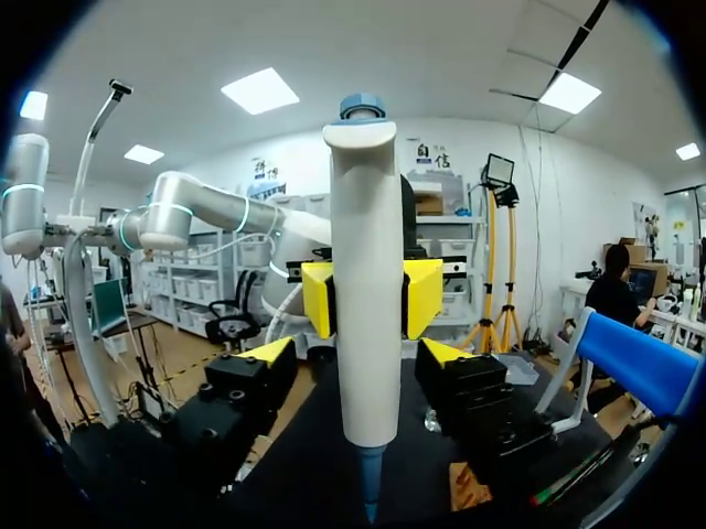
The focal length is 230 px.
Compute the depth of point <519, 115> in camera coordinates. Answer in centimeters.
179.2
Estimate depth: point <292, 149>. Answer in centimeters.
256.7
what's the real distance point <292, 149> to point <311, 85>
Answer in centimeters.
97.1
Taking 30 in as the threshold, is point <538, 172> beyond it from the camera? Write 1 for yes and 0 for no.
1
